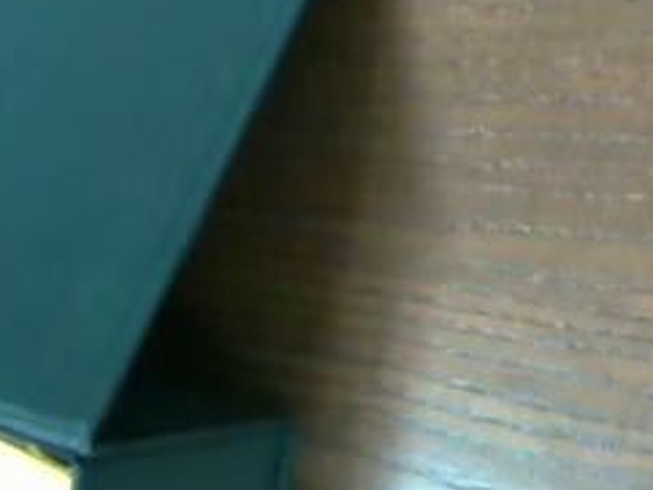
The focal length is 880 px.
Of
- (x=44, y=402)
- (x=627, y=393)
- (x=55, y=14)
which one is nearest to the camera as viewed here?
(x=44, y=402)

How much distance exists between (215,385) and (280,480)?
0.116 ft

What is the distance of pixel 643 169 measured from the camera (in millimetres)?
203

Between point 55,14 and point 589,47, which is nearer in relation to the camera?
point 589,47

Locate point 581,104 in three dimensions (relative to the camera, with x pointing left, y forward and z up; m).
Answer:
(-0.062, 0.212, 0.034)

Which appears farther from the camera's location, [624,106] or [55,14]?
[55,14]

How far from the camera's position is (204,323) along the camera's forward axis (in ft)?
0.849

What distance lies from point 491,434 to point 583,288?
0.043m

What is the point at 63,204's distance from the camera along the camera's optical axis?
0.674 ft

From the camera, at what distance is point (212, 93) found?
0.207 metres

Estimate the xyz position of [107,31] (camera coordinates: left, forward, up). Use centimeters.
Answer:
(5.8, 23.6, 5.7)

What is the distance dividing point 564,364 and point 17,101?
155 millimetres

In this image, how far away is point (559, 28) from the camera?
21.6cm

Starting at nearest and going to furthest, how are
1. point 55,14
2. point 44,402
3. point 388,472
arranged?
1. point 44,402
2. point 388,472
3. point 55,14

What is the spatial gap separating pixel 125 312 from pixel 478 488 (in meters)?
0.098

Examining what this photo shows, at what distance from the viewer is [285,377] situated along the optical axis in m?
0.245

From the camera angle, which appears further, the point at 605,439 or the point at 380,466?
the point at 380,466

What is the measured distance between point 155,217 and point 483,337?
0.086 meters

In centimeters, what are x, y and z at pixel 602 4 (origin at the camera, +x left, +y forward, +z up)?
(-6.7, 21.1, 5.8)

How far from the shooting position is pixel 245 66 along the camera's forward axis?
208 millimetres

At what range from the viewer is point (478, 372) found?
0.718 ft

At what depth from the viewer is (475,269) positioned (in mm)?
221

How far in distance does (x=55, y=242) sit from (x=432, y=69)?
4.12 inches
